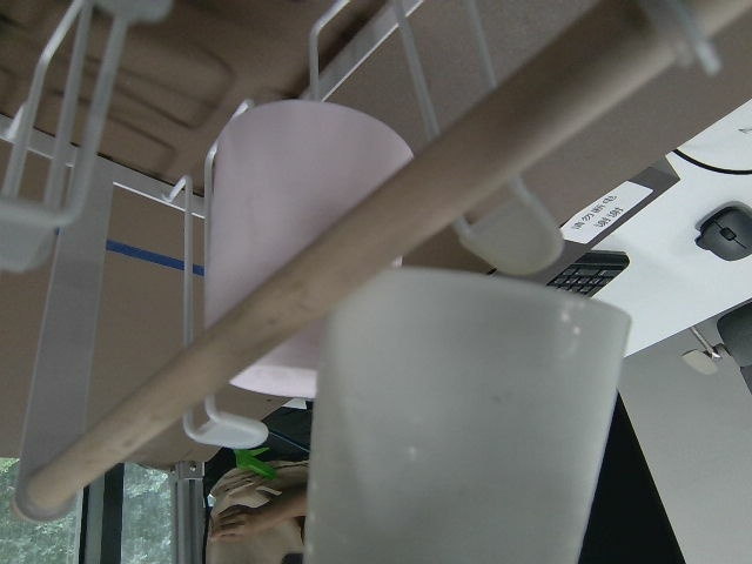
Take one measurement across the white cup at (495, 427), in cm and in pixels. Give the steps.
True span: about 6.4 cm
Edges: (315, 412), (606, 437)
Span in pixels = sqrt((606 - 315)^2 + (437 - 412)^2) = 292 px
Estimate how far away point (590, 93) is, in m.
0.08
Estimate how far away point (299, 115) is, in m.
0.17
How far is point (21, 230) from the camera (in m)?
0.10
